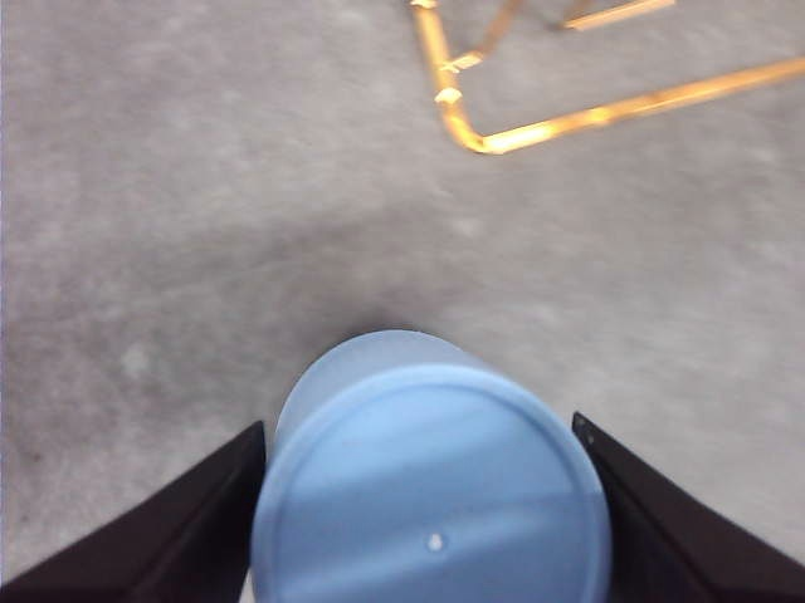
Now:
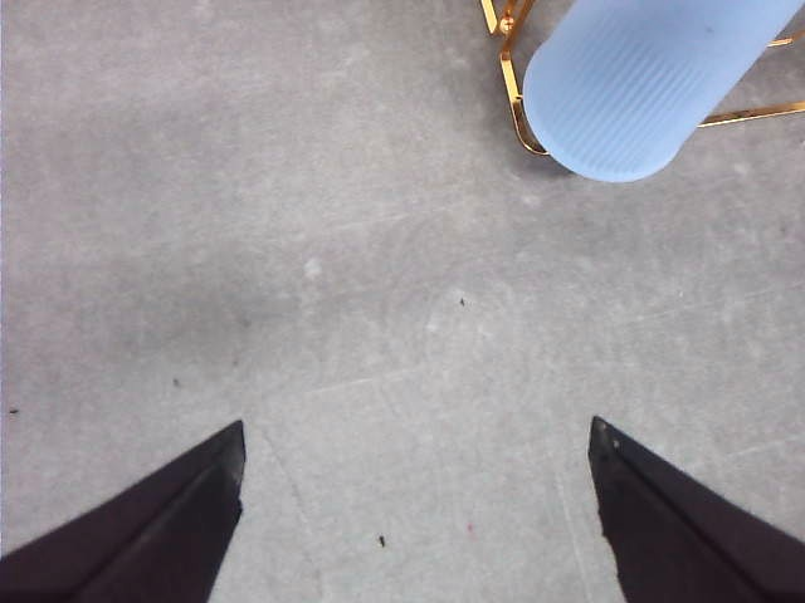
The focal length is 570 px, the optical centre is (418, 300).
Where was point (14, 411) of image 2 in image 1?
out of view
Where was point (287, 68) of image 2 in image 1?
[74, 44]
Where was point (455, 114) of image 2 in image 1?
[346, 102]
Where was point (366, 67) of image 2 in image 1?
[201, 34]
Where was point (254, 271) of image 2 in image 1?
[42, 375]
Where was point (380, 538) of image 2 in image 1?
out of view
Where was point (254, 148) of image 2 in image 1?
[29, 179]
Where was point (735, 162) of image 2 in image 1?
[754, 149]
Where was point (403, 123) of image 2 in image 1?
[264, 121]
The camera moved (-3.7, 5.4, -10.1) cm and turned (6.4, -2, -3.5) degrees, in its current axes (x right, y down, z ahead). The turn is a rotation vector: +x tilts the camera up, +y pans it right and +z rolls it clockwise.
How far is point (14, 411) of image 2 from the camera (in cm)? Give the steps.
Same point in image 1: out of view, so can't triangulate
Depth by eye ≈ 26.8 cm
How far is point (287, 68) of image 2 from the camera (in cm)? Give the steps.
Same point in image 1: (74, 44)
Lens distortion: small
Corrected for the turn = (74, 44) rotated by (-6.4, 2, 3.5) degrees = (128, 103)
Parallax in x = 128 - 287 = -159 px
Pixels from centre = 128 - 418 = -290 px
Depth = (focal length * move right - pixels from centre * move ahead) / parallax = (570 * (-3.7) - (-290) * (-10.1)) / (-159) = (-2109 - 2929) / (-159) = -5038 / (-159) = 31.7 cm
